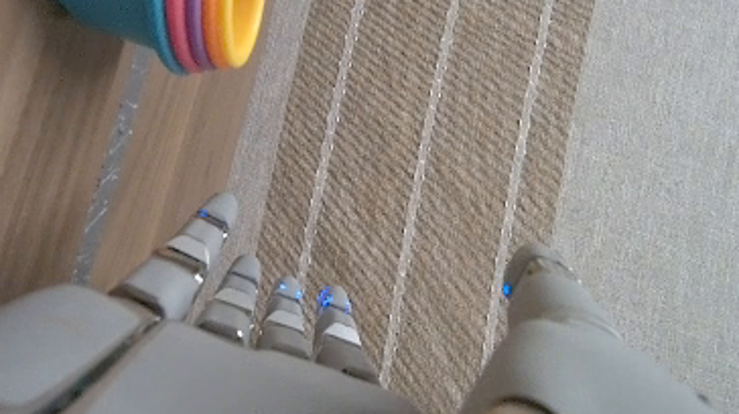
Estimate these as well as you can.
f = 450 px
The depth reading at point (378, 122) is fifty centimetres.
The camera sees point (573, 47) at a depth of fifty-five centimetres.
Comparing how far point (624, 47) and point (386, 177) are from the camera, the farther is point (624, 47).
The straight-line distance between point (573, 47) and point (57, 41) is fifty-three centimetres.
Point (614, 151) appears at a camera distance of fifty-four centimetres.
